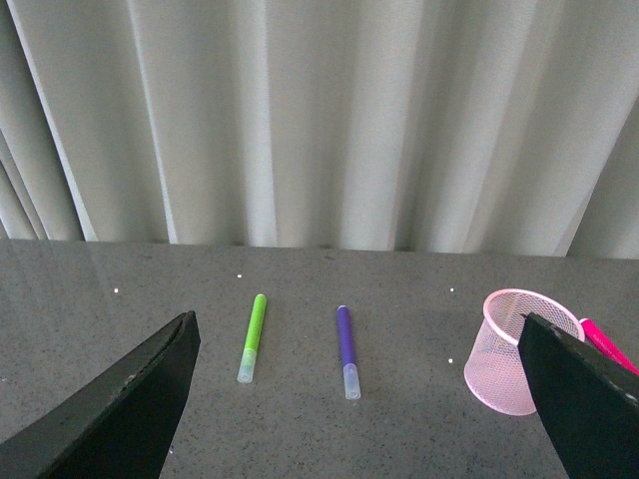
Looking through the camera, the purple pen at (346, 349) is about 0.453 m away.
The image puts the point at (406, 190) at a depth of 0.623 m.
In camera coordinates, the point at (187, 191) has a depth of 0.611 m.
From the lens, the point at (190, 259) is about 0.610 m away.
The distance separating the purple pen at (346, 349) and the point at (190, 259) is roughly 0.294 m.
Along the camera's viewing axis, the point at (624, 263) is 0.652 m out.
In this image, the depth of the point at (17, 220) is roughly 0.630 m.
